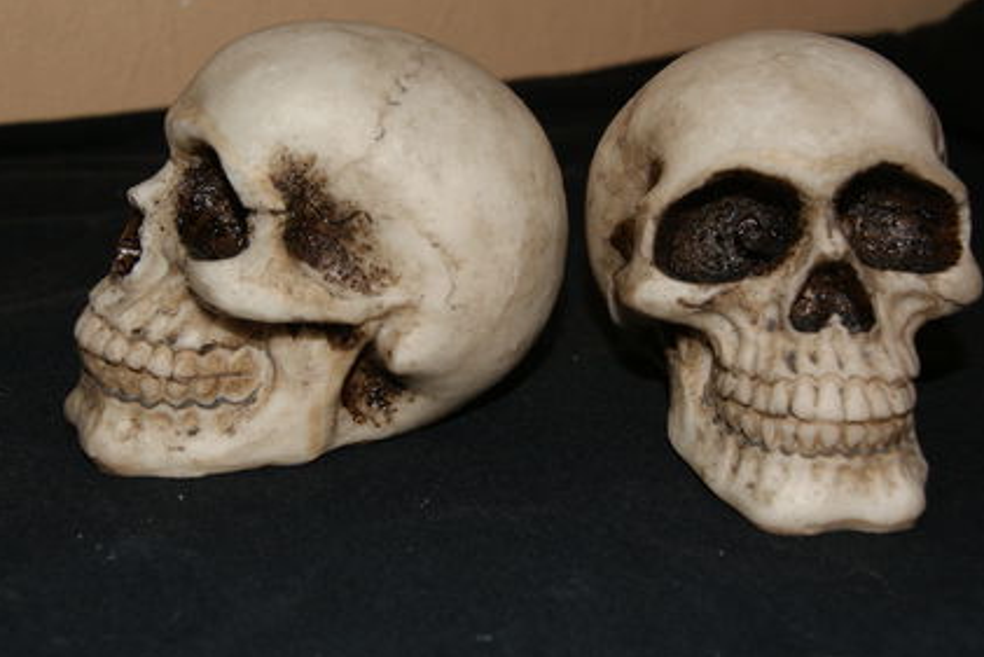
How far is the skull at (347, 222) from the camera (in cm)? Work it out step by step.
Edge pixels: (89, 290), (558, 290)
Actual size ≈ 13.6 cm
Size in pixels = 558 - 89 = 469 px
Focal length ≈ 1620 px
Depth = focal length * actual size / size in pixels = 1620 * 13.6 / 469 = 47.0 cm
